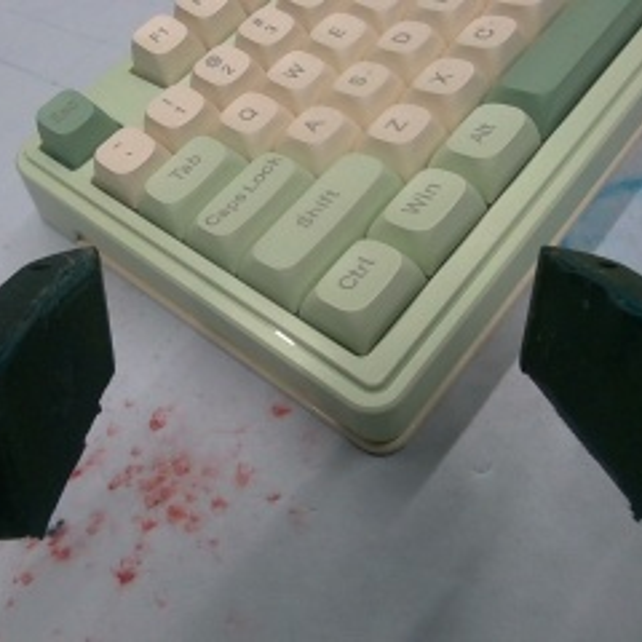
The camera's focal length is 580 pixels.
Would you mind estimating how wide the green Ctrl key is? Use a full sentence.

A gripper closing on the green Ctrl key needs an opening of about 1.6 cm.

The green Ctrl key — real length? Use a full sentence.

Taking its longest dimension, the green Ctrl key measures about 2.3 cm.

